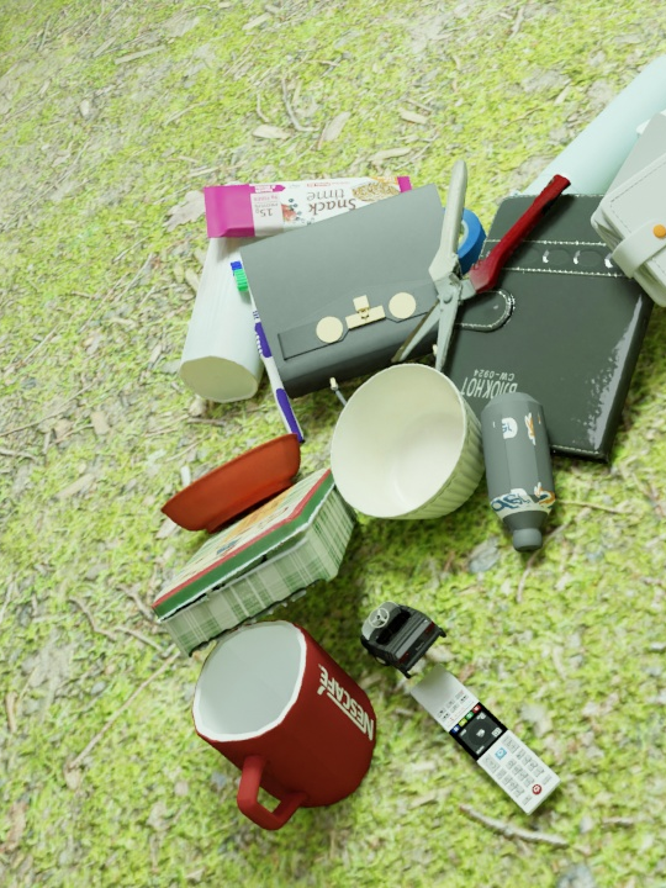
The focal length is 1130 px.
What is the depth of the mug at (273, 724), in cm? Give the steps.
Edge pixels: (234, 630), (332, 804)
Actual size across the view: about 12.5 cm
Size in the image = sqrt((332 - 234)^2 + (804 - 630)^2) = 200 px
Distance from the camera = focal length * actual size / size in the image = 1130 * 12.5 / 200 = 70.6 cm
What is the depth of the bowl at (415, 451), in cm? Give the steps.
Edge pixels: (406, 363), (406, 519)
Actual size across the view: about 11.5 cm
Size in the image = 519 - 363 = 156 px
Distance from the camera = focal length * actual size / size in the image = 1130 * 11.5 / 156 = 83.3 cm
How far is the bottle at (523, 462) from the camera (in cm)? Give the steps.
Edge pixels: (509, 392), (529, 551)
Actual size across the view: about 11.1 cm
Size in the image = sqrt((529 - 509)^2 + (551 - 392)^2) = 160 px
Distance from the camera = focal length * actual size / size in the image = 1130 * 11.1 / 160 = 78.4 cm
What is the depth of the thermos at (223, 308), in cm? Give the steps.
Edge pixels: (220, 185), (220, 403)
Actual size across the view: about 20.6 cm
Size in the image = 403 - 185 = 218 px
Distance from the camera = focal length * actual size / size in the image = 1130 * 20.6 / 218 = 106.8 cm
